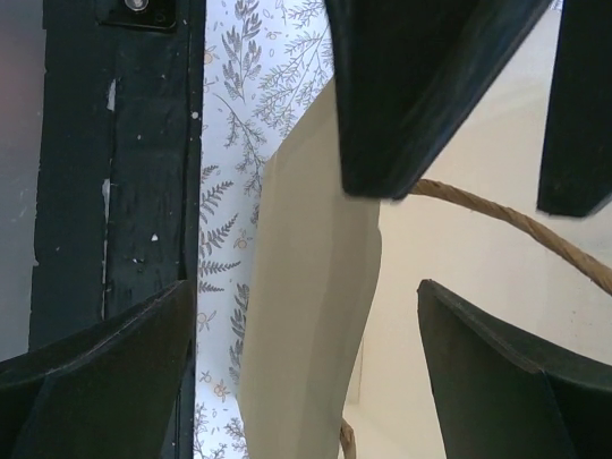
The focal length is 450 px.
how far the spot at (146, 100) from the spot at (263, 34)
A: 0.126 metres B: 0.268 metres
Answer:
A
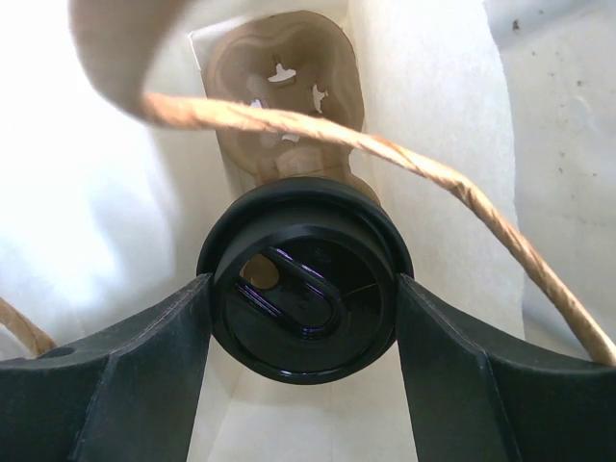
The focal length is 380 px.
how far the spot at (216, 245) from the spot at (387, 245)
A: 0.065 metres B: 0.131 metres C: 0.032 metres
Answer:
A
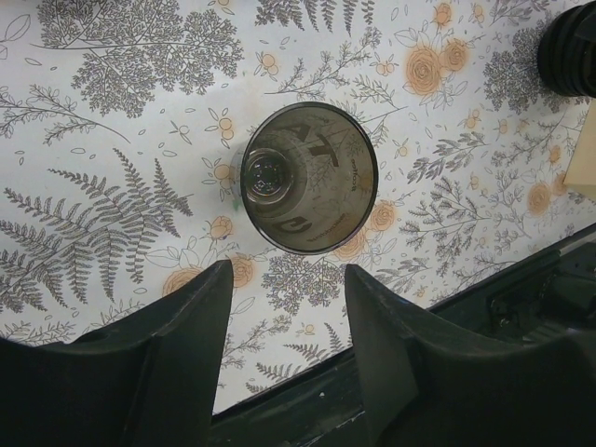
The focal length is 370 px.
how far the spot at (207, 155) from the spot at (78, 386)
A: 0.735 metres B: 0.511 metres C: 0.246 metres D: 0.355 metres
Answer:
C
